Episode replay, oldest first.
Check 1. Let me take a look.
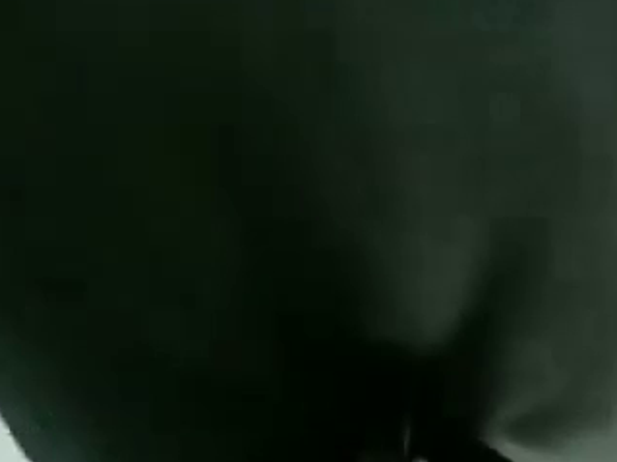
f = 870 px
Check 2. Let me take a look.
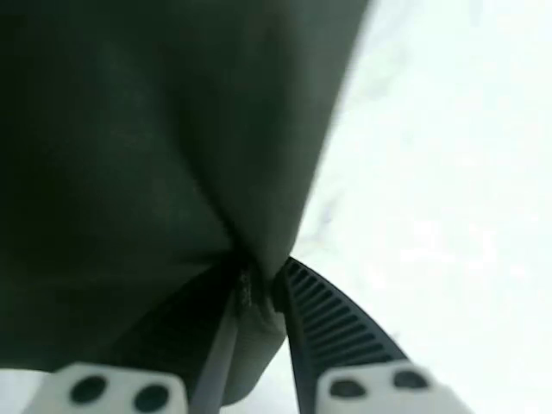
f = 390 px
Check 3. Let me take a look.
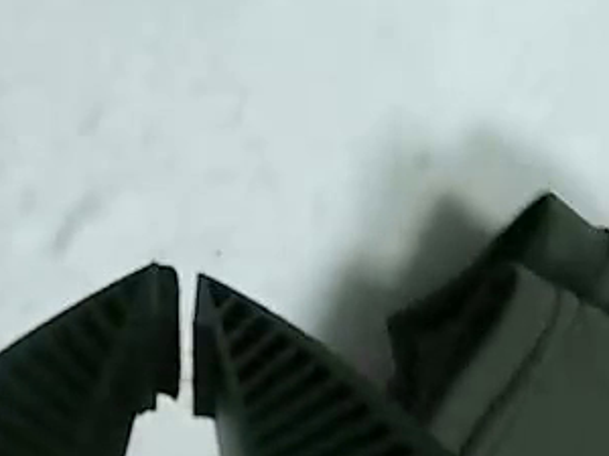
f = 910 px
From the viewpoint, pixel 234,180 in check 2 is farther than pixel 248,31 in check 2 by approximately 2cm.
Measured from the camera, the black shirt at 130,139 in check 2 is 12cm away.
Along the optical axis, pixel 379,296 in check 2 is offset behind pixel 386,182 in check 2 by 3cm.
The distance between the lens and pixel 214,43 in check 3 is 24cm.
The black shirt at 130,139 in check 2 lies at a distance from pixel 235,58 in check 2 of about 4cm.
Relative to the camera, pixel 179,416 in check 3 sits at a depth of 25cm.
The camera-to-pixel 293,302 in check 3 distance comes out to 25cm.
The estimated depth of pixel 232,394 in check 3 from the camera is 11cm.
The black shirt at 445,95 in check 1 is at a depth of 12cm.
